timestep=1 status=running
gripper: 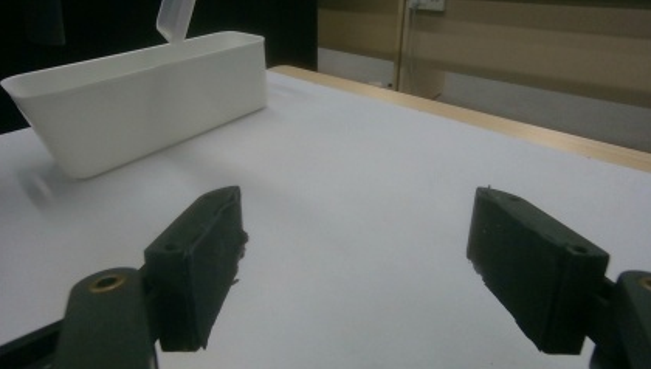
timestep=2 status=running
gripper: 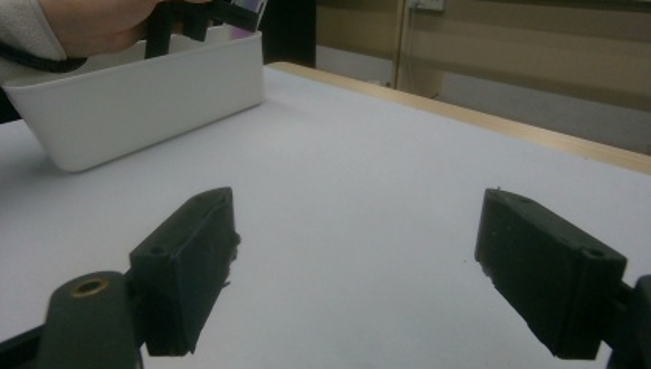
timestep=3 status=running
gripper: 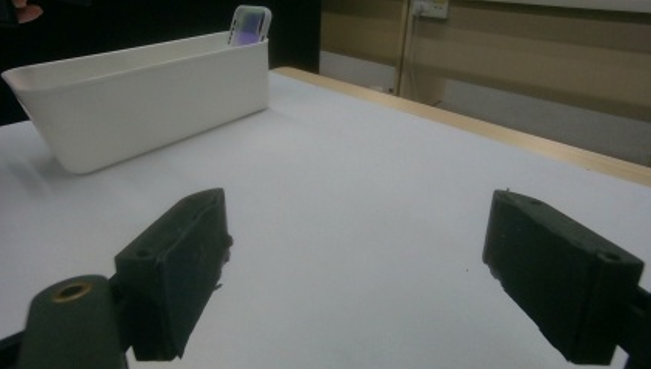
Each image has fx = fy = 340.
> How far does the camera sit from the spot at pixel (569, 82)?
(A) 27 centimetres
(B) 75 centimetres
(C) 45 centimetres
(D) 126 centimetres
D
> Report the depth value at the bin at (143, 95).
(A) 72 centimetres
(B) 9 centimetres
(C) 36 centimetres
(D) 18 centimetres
C
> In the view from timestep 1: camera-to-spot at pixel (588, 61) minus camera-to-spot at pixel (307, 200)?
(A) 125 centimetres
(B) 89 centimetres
B
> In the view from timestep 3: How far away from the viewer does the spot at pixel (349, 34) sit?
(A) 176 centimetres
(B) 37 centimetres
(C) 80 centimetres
A
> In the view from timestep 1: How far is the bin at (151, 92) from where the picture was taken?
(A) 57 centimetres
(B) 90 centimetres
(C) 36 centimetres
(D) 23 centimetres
C
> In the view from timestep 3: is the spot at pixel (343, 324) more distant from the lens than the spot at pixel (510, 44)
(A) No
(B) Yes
A
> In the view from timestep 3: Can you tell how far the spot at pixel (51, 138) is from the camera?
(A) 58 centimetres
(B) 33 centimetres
B
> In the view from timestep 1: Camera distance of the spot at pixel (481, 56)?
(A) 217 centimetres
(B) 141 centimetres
B
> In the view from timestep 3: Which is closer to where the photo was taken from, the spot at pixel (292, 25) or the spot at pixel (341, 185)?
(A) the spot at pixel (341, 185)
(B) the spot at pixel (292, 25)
A
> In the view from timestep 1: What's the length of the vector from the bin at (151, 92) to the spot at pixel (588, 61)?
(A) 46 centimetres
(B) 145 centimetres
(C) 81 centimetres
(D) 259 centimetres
B
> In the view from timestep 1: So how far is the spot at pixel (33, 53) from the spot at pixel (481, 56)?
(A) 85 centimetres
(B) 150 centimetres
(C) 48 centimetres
B
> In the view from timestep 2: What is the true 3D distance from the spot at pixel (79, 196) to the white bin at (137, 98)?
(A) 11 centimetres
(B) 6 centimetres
A
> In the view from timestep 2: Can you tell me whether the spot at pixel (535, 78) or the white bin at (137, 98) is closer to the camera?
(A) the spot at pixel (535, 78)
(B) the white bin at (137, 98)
B
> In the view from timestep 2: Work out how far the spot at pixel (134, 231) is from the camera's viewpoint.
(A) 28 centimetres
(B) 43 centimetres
A
